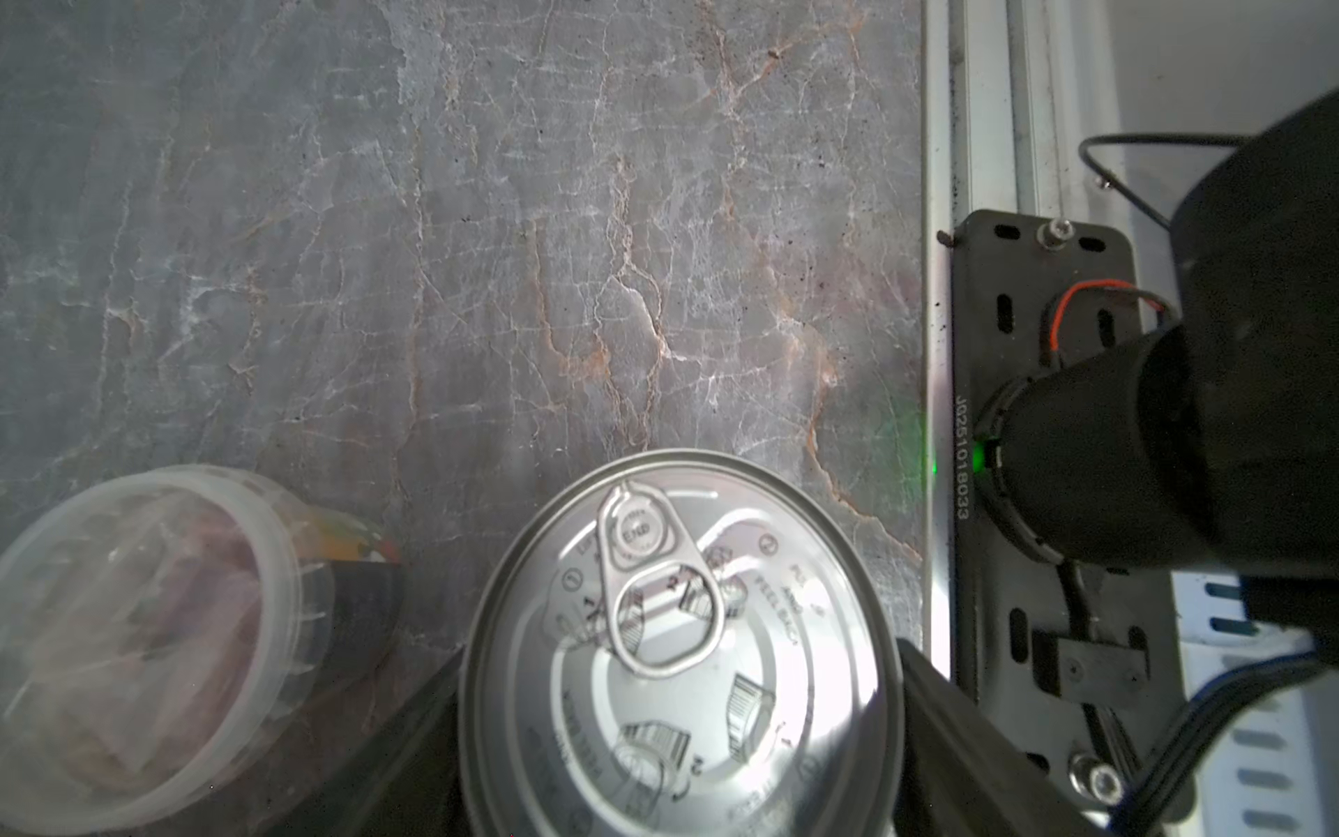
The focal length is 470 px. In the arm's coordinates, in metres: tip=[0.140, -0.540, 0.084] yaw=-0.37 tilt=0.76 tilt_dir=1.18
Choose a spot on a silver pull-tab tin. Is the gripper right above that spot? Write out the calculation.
Silver pull-tab tin: pixel (675, 652)
Going straight down, the gripper lands at: (676, 670)
Error right in the picture ≈ -0.001 m
Error up in the picture ≈ 0.007 m
Picture right, in the arm's axes = (cos(yaw), sin(yaw)) = (cos(-0.37), sin(-0.37)) = (0.932, -0.362)
Picture up, in the arm's axes = (-sin(yaw), cos(yaw)) = (0.362, 0.932)
Move = error right × picture right + error up × picture up = -0.001 × (0.932, -0.362) + 0.007 × (0.362, 0.932) = (0.002, 0.007) m
Goal = tip + move = (0.140, -0.540) + (0.002, 0.007) = (0.142, -0.533) m
Distance to move = √(0.002² + 0.007²) = 0.007 m
Lined up (within 0.02 m)? 0.007 < 0.02, so yes
